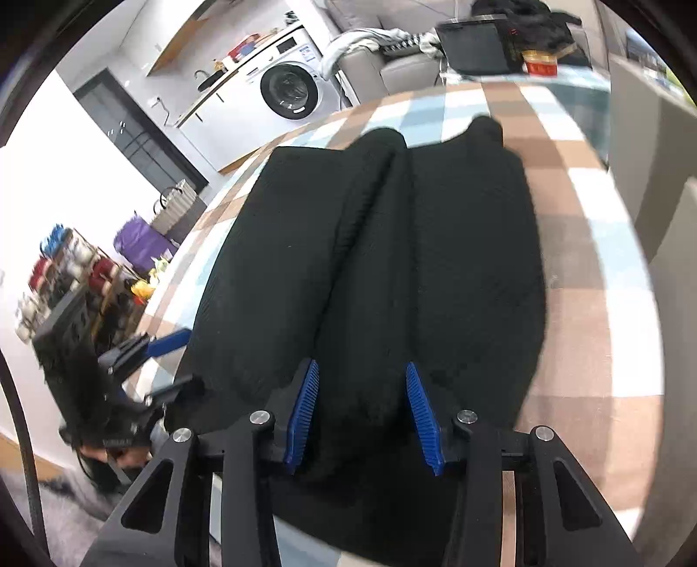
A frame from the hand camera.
[request] At what distance from the camera does the point at [567, 304] appear?
[reply] The camera is 13.8 cm from the point at [567, 304].
[request] Pick the farther one: the point at [203, 185] or the point at [536, 333].
[reply] The point at [203, 185] is more distant.
[request] Could you estimate how much farther the point at [341, 100] is from the camera than the point at [138, 243]?
[reply] Just about 26.5 cm.
[request] how far past the point at [287, 454] is the point at [324, 353], depth-wise
[reply] Something like 11.3 cm.
[request] Kindly provide the distance between the point at [287, 454] and the point at [536, 333].
[reply] Straight line: 13.8 cm.
[request] Give me the direct distance from the point at [341, 100] to the point at [203, 185].
[reply] That's roughly 211.6 cm.
